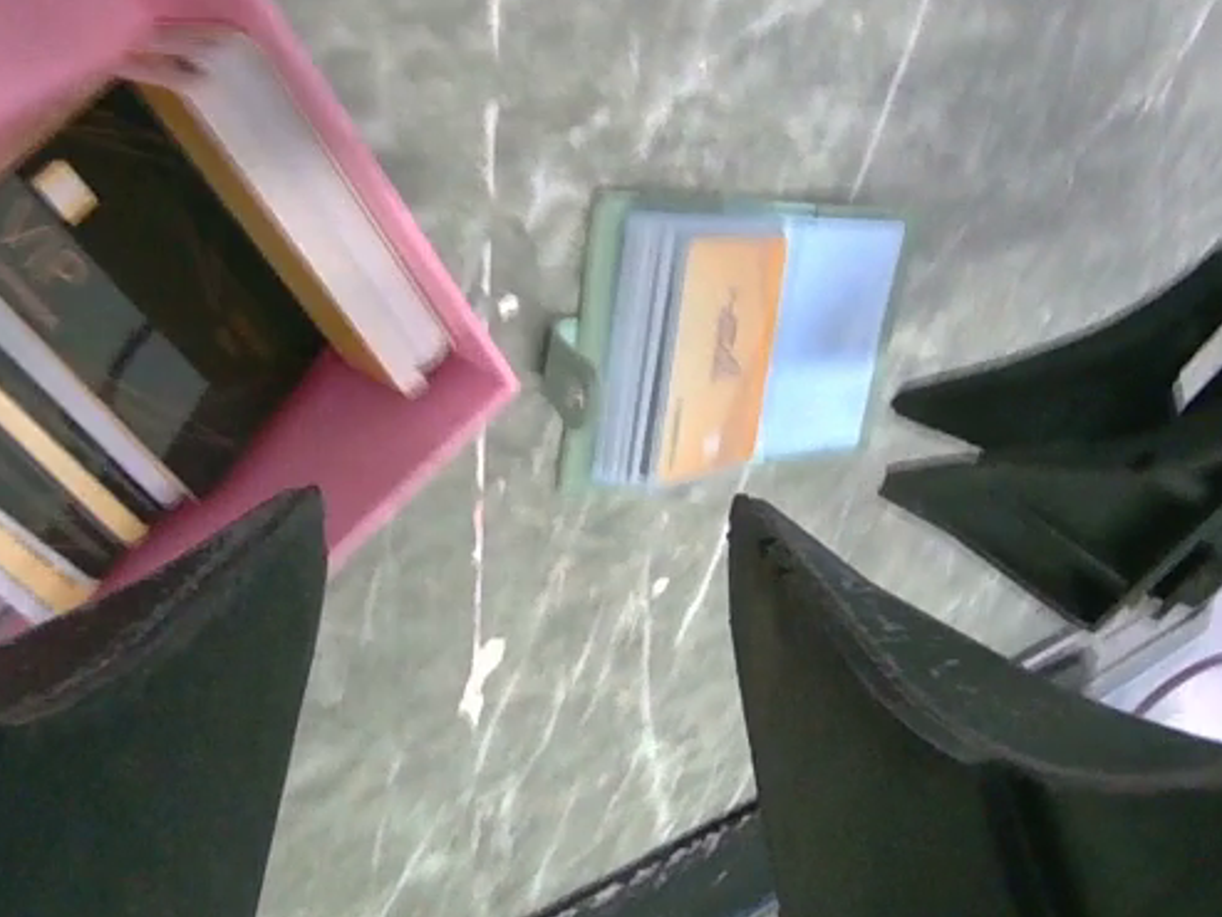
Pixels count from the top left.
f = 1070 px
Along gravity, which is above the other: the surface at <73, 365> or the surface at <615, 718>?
The surface at <73, 365>
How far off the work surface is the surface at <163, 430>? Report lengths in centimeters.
2.8 cm
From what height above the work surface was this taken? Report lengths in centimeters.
27.2 cm
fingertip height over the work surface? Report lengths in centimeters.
16.1 cm
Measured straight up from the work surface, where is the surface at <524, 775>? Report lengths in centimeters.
0.0 cm
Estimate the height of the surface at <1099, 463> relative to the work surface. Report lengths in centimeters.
13.2 cm
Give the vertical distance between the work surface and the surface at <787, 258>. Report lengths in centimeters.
1.5 cm
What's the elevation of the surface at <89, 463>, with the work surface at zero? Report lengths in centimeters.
2.8 cm
